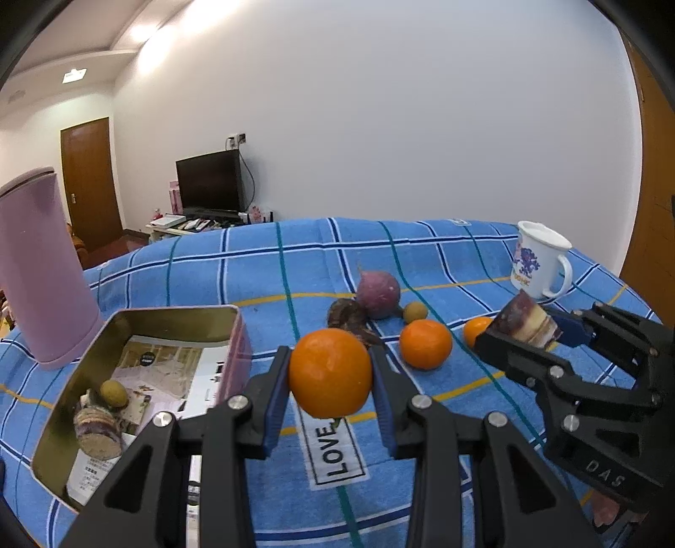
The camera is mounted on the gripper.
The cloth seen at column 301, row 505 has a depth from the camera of 4.4in.
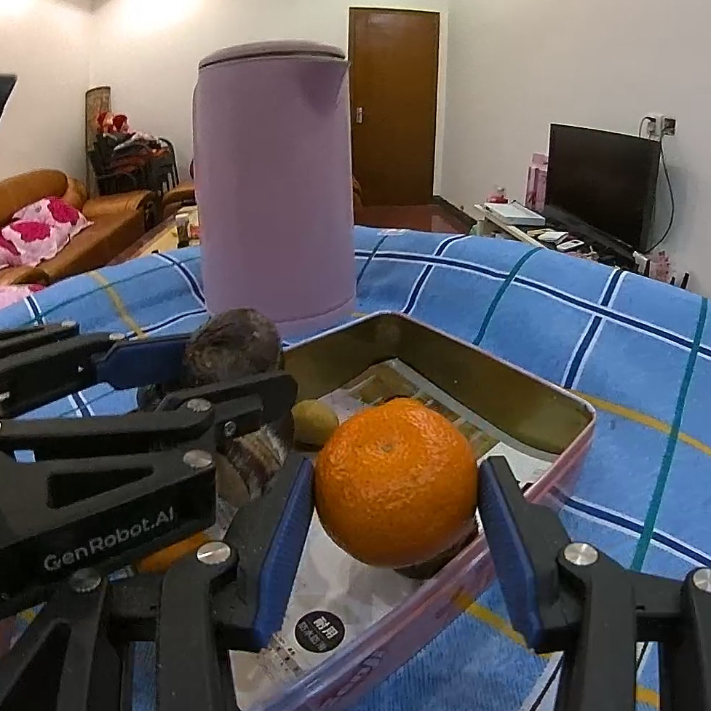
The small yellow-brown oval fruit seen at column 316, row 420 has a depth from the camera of 8.9in.
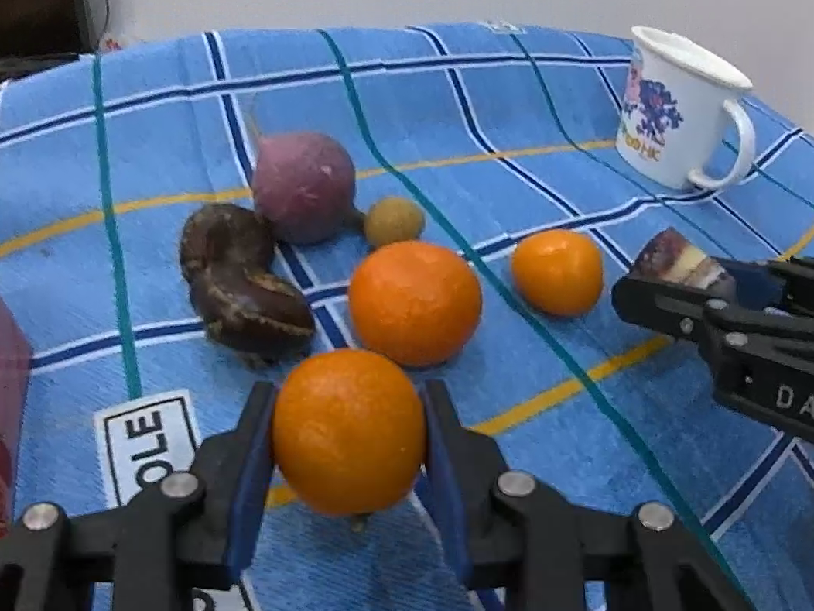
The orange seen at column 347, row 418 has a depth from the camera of 3.7in.
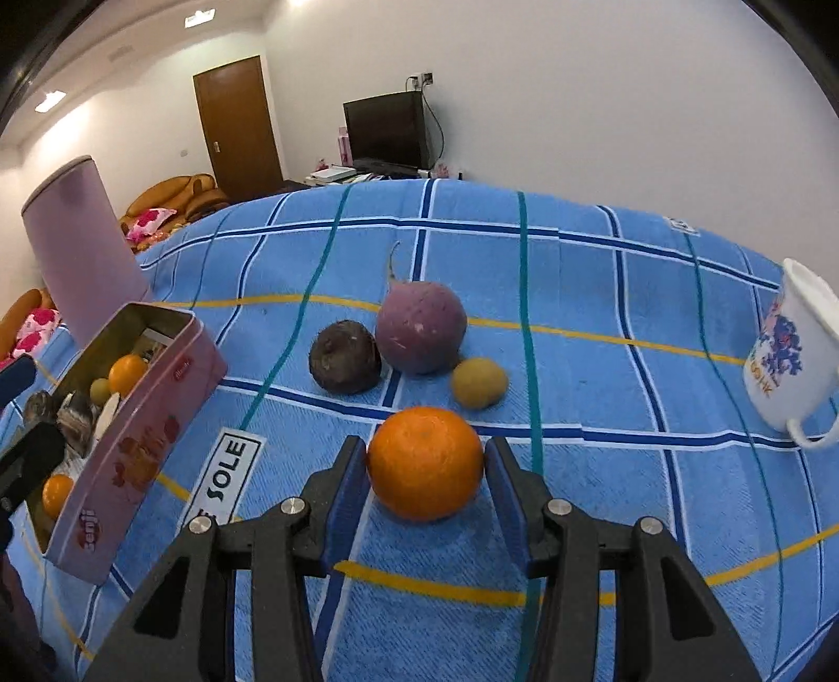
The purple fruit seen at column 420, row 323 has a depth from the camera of 6.0in.
